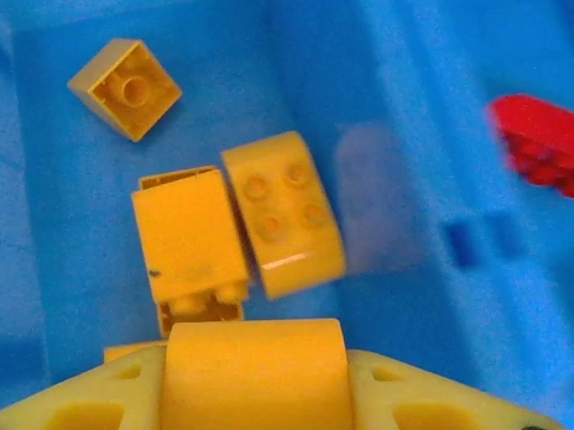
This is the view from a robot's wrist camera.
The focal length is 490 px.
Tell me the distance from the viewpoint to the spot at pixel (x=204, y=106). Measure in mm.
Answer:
227
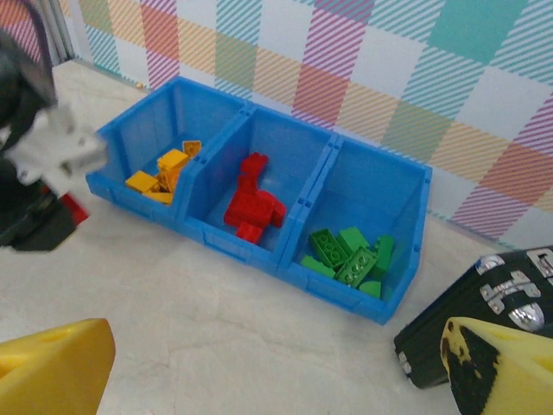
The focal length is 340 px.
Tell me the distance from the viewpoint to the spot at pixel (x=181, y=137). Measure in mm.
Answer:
652
